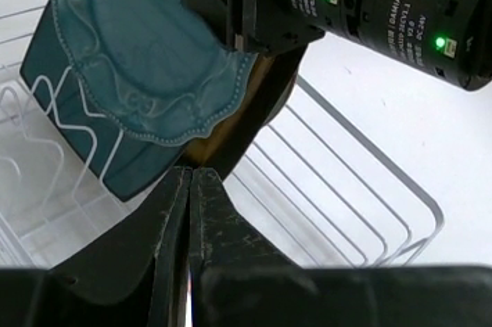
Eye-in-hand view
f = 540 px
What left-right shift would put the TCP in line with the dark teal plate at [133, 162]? For the dark teal plate at [133, 162]: 5.7 cm to the left.
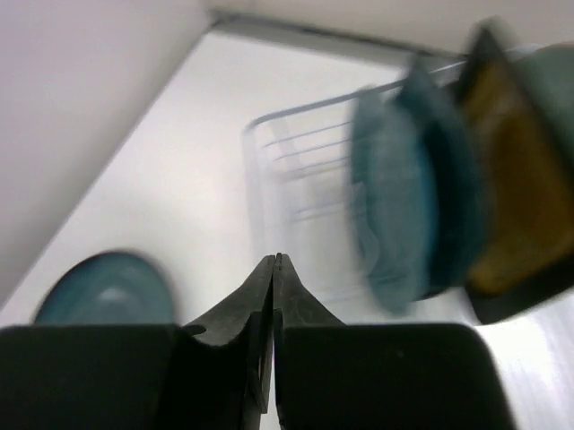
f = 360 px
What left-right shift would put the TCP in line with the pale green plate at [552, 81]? For the pale green plate at [552, 81]: 16.8 cm to the right.
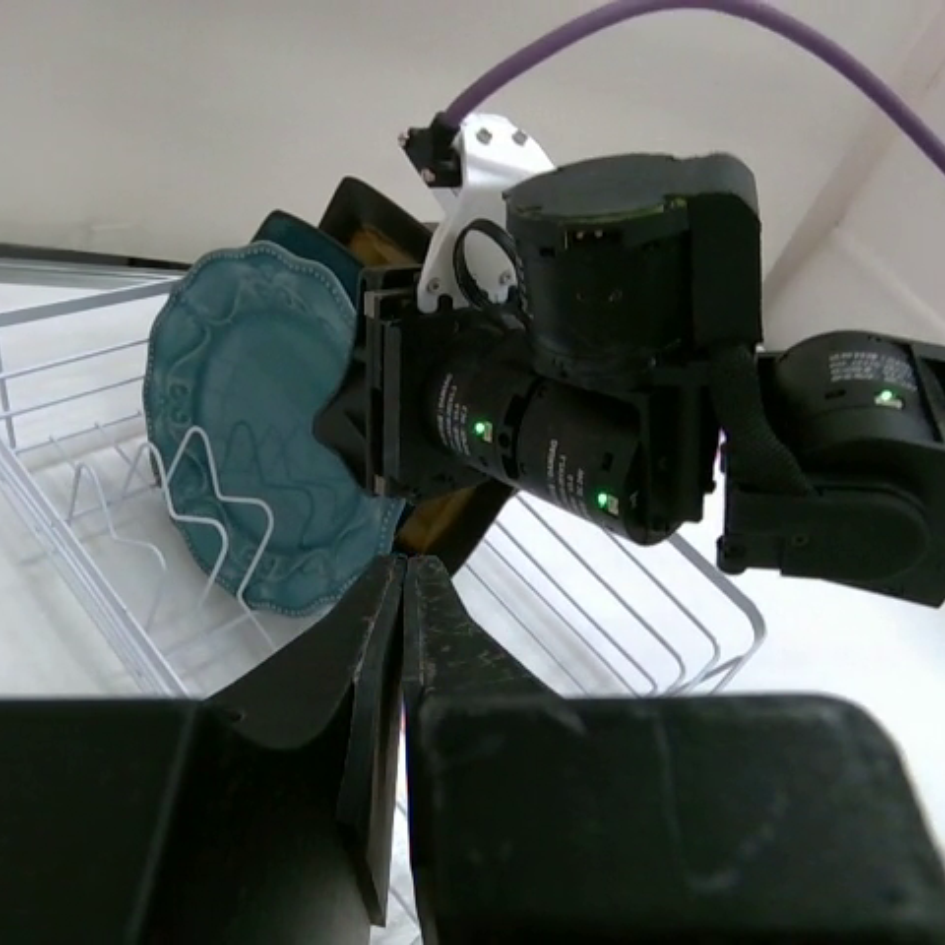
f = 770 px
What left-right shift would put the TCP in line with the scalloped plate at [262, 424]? For the scalloped plate at [262, 424]: 9.3 cm to the left.
